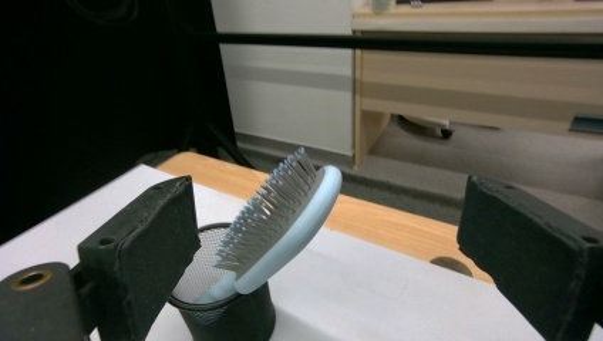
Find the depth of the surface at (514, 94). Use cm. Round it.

The depth is 110 centimetres.

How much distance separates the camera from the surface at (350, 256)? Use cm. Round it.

The camera is 37 centimetres from the surface at (350, 256).

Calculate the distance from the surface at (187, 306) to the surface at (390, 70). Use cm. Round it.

Approximately 127 centimetres.

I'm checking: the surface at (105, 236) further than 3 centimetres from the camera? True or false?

True.

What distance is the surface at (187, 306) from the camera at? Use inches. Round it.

Estimated at 9 inches.

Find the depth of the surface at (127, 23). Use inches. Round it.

Roughly 49 inches from the viewpoint.

